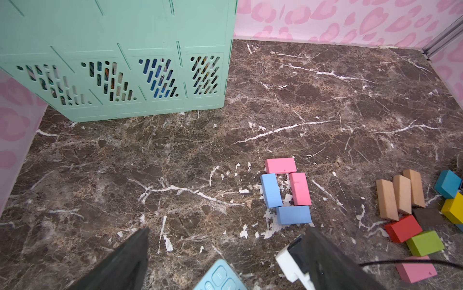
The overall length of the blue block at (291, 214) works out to 6.4 centimetres.
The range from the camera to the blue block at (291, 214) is 30.2 centimetres.
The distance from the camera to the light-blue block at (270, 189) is 31.6 centimetres.
